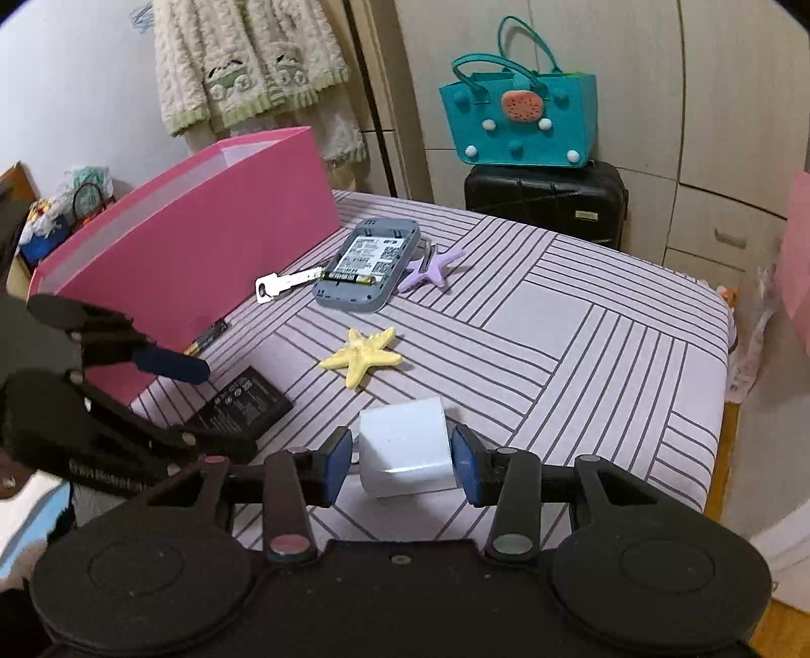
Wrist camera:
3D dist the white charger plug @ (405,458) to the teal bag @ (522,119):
72 cm.
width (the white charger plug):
3 cm.
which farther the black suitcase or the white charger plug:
The black suitcase.
